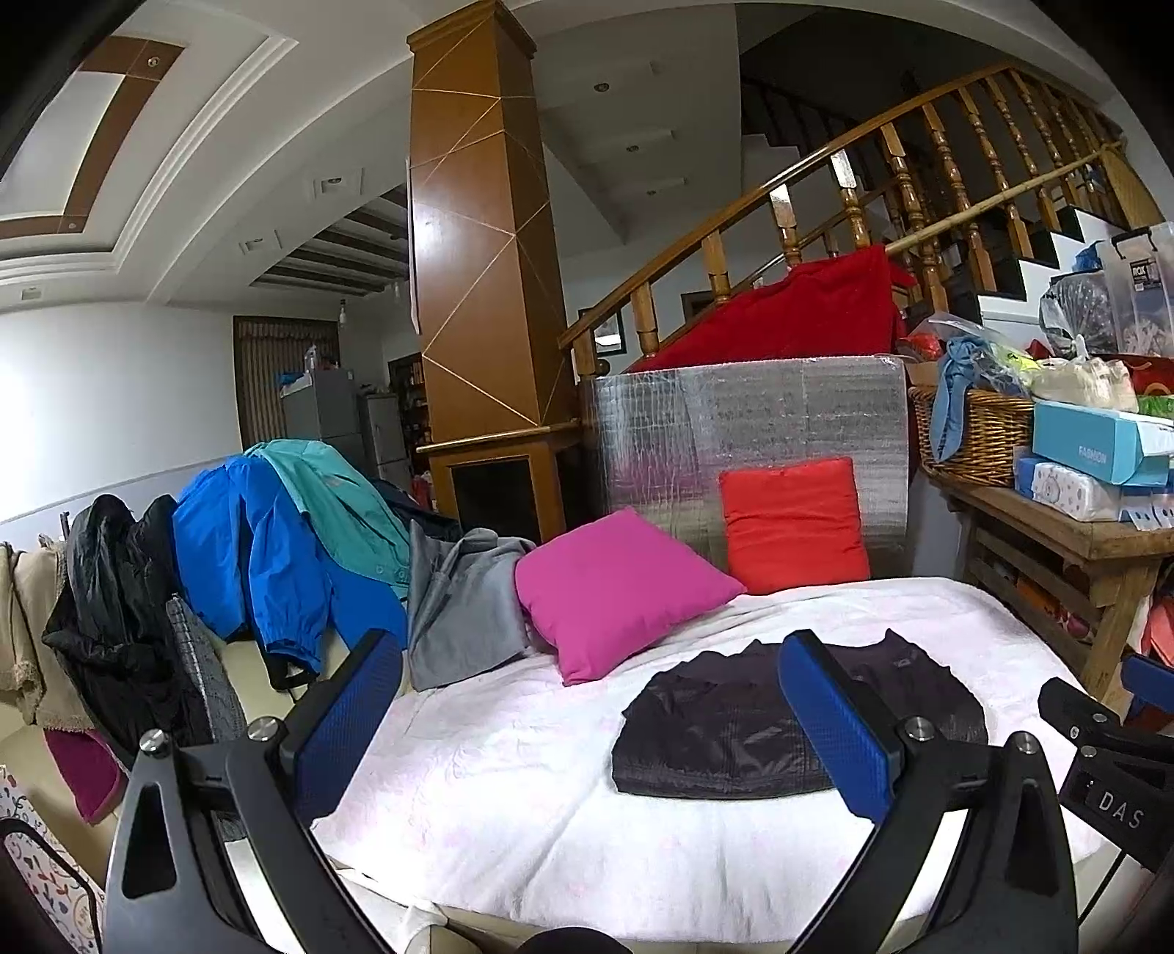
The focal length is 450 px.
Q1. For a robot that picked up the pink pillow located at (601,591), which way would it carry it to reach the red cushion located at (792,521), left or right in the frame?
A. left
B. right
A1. B

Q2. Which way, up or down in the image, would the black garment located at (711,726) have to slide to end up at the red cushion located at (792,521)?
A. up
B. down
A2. A

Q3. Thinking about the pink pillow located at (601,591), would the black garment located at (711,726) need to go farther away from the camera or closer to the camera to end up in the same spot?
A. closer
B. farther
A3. B

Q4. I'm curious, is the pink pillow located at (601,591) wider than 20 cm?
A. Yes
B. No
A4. A

